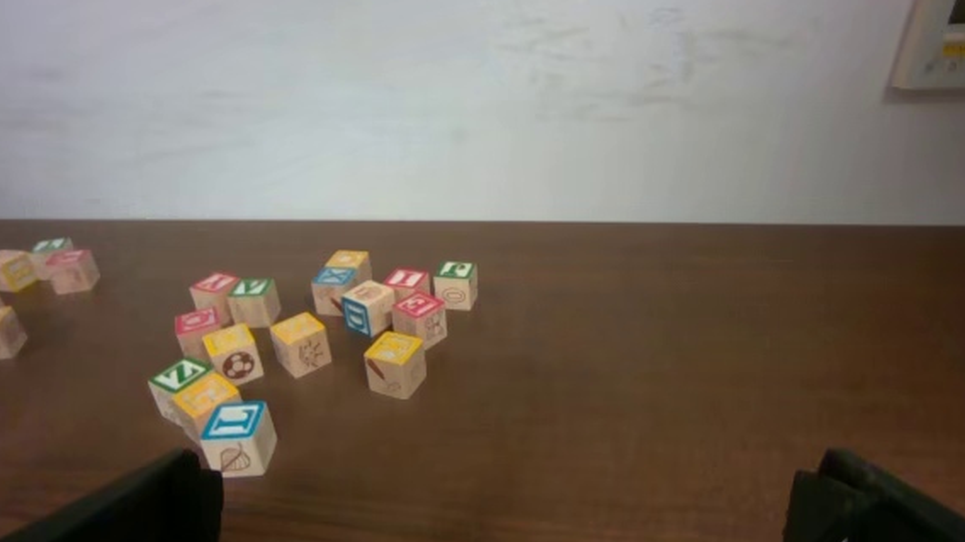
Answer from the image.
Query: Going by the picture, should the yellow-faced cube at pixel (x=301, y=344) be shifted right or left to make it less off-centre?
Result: Right.
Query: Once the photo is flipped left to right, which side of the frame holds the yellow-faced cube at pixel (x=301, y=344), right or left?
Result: Right.
